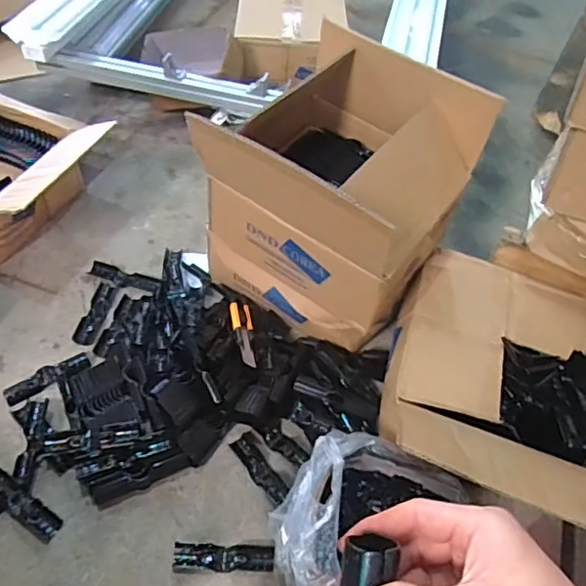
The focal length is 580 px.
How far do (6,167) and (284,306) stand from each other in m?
0.63

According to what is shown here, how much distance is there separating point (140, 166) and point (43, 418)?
62.1 cm

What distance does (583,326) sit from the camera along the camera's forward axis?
2.918 ft

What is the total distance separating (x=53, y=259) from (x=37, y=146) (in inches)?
10.01

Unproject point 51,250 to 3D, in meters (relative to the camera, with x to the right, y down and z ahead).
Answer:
(-0.456, -0.080, 1.094)

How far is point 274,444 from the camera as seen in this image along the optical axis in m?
0.86

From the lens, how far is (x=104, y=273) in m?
1.05

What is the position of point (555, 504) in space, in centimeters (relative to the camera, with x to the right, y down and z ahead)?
(28.4, 22.9, 62.9)

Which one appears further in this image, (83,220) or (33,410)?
(83,220)

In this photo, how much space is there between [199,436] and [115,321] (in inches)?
10.50

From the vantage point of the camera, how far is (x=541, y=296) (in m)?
0.94

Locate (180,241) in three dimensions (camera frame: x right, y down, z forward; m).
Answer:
(-0.218, -0.099, 1.121)

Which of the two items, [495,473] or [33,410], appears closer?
[495,473]

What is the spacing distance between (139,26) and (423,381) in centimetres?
130.3

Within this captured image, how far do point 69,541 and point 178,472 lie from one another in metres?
0.16

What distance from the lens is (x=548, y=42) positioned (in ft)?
5.45

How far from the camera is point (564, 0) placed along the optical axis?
1828 millimetres

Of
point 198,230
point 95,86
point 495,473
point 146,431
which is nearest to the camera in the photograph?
point 495,473

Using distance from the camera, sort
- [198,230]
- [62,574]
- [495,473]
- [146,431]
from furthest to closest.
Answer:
[198,230]
[146,431]
[62,574]
[495,473]

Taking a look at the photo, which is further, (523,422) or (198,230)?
(198,230)

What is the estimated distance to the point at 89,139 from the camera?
3.317ft

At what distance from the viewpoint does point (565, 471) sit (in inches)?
27.25

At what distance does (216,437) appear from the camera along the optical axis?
854 mm
